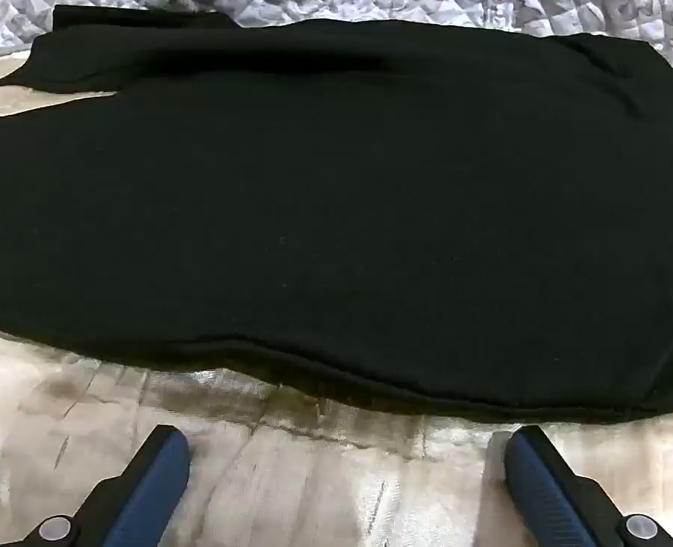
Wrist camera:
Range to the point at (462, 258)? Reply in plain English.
The estimated depth of the point at (462, 258) from the camera is 5.6 in.

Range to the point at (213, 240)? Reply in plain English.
The estimated depth of the point at (213, 240) from the camera is 6.0 in.

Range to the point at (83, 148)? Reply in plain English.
The estimated depth of the point at (83, 148) from the camera is 8.2 in.

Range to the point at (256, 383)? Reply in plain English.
The estimated depth of the point at (256, 383) from the camera is 4.9 in.

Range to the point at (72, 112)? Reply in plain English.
The estimated depth of the point at (72, 112) from the camera is 9.7 in.

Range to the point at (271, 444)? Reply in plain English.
The estimated depth of the point at (271, 444) from the camera is 4.4 in.

